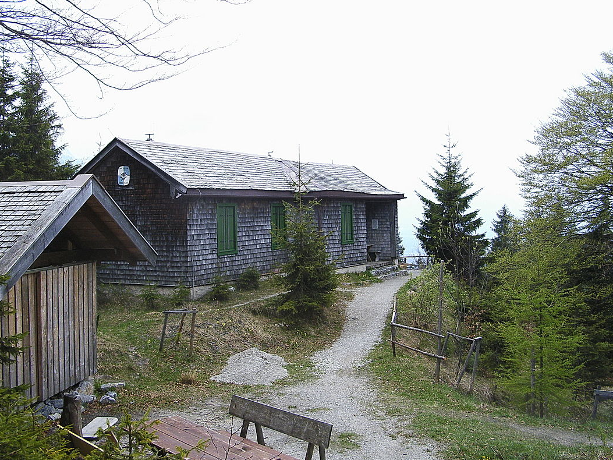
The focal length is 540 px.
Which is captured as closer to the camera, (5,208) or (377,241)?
(5,208)

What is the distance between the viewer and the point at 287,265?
51.0ft

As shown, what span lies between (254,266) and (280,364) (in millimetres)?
6747

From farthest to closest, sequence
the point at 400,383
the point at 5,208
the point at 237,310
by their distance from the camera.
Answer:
the point at 237,310 > the point at 400,383 > the point at 5,208

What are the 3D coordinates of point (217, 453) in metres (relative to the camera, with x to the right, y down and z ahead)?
(-0.88, 2.20, 5.32)

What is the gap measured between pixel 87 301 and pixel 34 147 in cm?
1101

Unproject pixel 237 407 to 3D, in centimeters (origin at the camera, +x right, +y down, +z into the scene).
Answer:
(-81, 209, 640)

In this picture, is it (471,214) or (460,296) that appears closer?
(460,296)

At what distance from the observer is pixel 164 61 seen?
5.33m

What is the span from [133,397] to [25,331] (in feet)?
9.68

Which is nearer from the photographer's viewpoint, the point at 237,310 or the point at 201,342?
the point at 201,342

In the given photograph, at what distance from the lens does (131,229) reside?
853 centimetres

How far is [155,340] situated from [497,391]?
918 centimetres

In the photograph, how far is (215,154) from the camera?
788 inches

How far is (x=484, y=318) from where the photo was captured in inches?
690

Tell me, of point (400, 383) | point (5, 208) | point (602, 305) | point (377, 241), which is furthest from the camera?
point (377, 241)

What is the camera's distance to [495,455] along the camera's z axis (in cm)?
724

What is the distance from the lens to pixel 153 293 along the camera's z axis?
52.2 feet

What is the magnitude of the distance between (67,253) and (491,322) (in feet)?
44.9

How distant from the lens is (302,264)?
15.3 meters

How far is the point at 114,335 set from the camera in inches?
508

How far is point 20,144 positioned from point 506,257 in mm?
15865

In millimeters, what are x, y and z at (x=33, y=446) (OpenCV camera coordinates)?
(-1466, 1161, 2881)
